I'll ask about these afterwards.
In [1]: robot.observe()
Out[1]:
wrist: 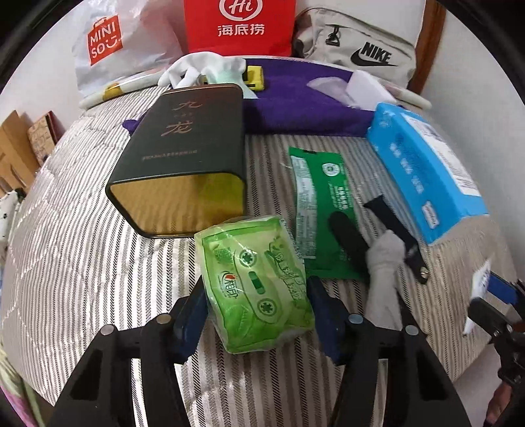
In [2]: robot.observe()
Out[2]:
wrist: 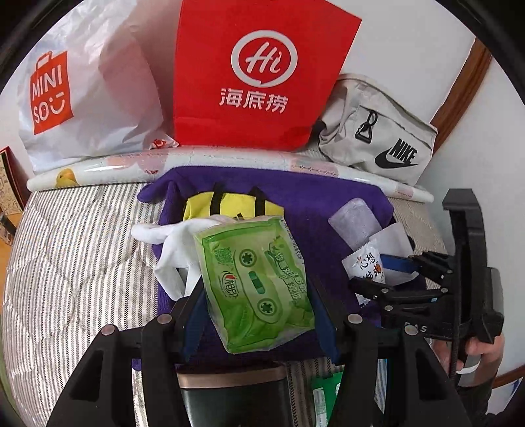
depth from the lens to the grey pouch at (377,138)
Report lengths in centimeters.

around 29.4 centimeters

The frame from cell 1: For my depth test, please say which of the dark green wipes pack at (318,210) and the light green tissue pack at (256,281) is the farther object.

the dark green wipes pack

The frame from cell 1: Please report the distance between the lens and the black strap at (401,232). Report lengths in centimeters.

around 14.8 centimeters

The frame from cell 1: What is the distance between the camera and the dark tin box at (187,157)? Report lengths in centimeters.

around 9.0 centimeters

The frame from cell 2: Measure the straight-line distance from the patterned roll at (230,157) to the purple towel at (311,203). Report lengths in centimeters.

around 12.8 centimeters

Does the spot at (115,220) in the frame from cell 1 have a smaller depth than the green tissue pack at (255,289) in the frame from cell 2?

no

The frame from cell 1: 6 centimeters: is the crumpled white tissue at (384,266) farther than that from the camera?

yes

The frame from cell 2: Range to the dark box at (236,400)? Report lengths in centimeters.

around 9.4 centimeters

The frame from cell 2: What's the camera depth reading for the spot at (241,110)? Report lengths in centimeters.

around 25.4 centimeters

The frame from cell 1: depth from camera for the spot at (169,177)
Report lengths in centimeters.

around 8.6 centimeters

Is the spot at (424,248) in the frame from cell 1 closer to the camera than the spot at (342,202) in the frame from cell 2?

yes

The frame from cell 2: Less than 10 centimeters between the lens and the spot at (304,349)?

no

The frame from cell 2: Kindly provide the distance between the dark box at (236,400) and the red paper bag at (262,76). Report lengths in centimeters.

around 33.1 centimeters

